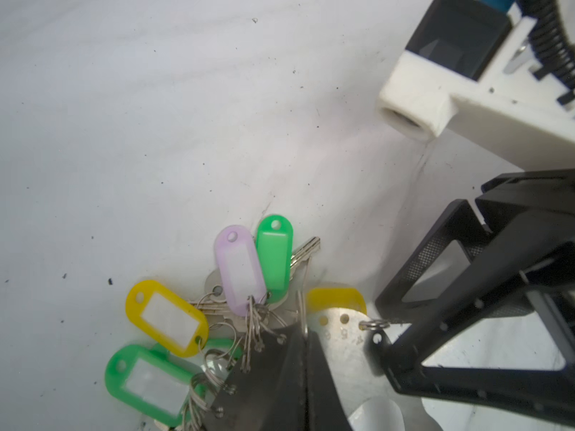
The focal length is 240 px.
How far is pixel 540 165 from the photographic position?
9.4 centimetres

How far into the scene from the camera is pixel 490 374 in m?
0.086

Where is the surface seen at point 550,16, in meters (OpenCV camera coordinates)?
(0.095, -0.067, 0.079)

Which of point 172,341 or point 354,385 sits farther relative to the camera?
point 172,341

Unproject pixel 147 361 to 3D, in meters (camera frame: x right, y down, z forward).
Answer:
(-0.070, 0.068, 0.129)

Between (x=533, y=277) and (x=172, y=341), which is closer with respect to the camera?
(x=533, y=277)

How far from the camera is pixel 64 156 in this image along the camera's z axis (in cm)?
15.3

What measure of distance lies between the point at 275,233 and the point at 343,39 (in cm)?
16.8

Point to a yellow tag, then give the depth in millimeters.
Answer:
[168, 316], 131 millimeters

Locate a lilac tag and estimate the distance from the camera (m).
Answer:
(240, 272), 0.142 m

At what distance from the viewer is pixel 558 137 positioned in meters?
0.075

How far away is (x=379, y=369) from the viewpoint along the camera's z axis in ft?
0.340

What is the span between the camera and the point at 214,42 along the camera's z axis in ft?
0.602

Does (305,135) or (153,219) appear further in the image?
(305,135)

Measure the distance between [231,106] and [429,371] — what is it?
17.9cm

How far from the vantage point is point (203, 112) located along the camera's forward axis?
0.552 feet

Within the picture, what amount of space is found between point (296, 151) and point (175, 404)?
0.149m

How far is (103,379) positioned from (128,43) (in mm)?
196

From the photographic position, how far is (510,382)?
0.082m
